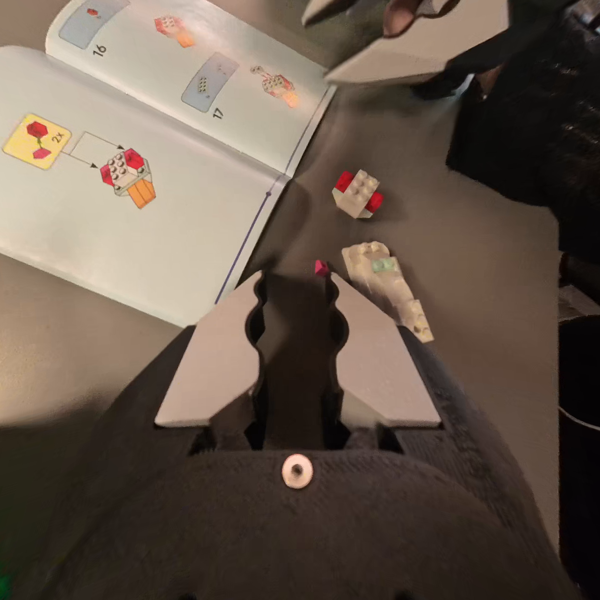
[request] Tell me which of the pink brick @ (x=321, y=268) and the spot at pixel (x=339, y=324) is more distant from the lens.
[reply] pink brick @ (x=321, y=268)
[request] Which is closer: the spot at pixel (x=55, y=45), the spot at pixel (x=351, y=45)?
[reply] spot at pixel (x=55, y=45)
[request] How much further from the lens than the spot at pixel (x=274, y=219) is the spot at pixel (x=419, y=103) in m? A rough figure will do. Just the number.
[reply] 0.07
[request] Tell me the distance from the camera to the spot at pixel (x=46, y=349). Measure in m. A rough figure will do. Just the number.
[reply] 0.12
[request] Depth reading at the spot at pixel (x=463, y=251) in m? A rough figure will do. Just the number.
[reply] 0.20
